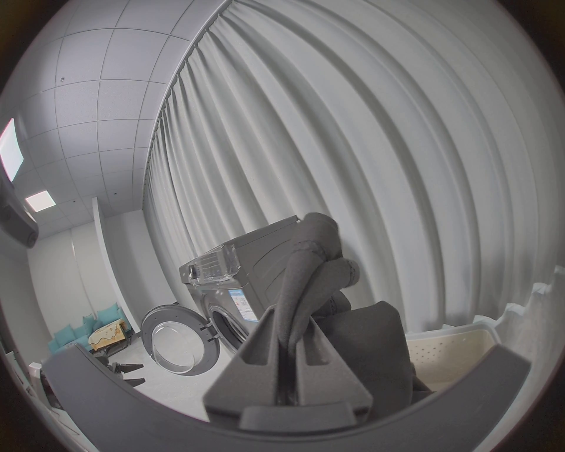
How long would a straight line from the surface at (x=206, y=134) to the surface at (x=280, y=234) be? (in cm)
approx. 99.8 centimeters
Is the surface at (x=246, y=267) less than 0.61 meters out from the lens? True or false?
true
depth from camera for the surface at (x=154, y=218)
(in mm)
approx. 2459 millimeters
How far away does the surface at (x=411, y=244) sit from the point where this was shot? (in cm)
approx. 48.2 centimeters
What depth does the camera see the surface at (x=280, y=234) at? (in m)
approx. 0.581 meters
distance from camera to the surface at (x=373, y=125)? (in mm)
approx. 426 millimeters
